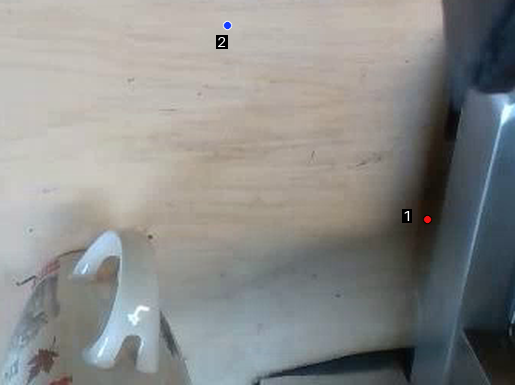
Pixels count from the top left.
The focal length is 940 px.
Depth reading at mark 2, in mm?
about 370 millimetres

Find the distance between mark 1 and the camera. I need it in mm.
about 456 millimetres

